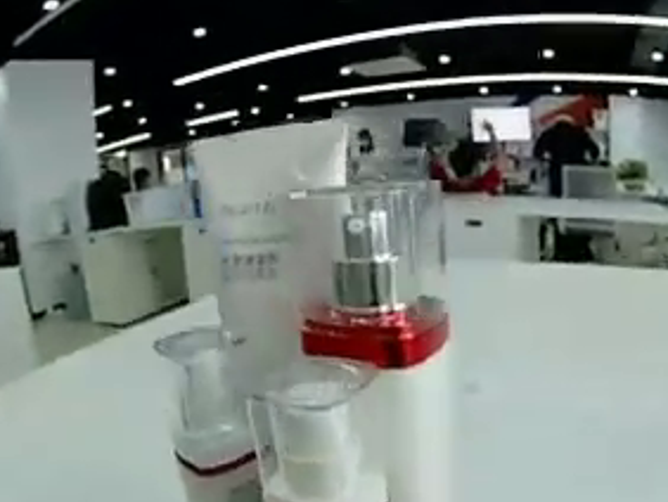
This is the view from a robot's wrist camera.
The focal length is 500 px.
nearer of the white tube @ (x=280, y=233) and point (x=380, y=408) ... point (x=380, y=408)
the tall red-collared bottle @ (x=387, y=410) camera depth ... 12.7 cm
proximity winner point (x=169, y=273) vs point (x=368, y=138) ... point (x=169, y=273)
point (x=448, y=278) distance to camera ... 82.2 cm
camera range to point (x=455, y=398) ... 37.0 cm
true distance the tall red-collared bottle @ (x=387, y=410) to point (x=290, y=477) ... 3.1 cm
